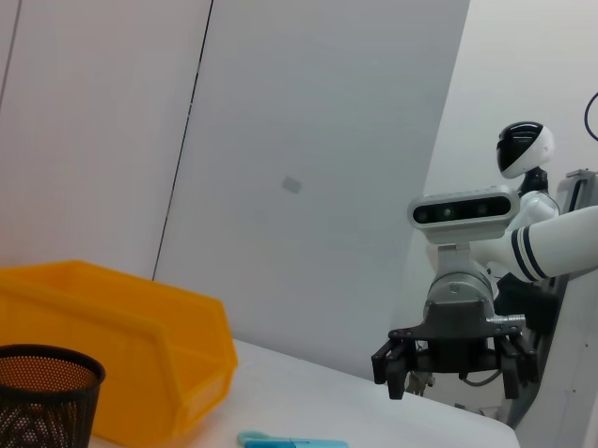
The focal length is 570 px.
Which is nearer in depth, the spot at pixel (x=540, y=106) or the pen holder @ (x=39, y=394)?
pen holder @ (x=39, y=394)
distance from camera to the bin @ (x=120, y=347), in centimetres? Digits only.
49.2
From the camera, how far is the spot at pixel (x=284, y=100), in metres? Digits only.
0.916
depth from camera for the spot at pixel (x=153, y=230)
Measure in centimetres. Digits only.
92.9
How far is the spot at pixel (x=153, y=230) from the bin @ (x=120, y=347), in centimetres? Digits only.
45.5
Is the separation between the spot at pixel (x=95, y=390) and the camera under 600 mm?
yes
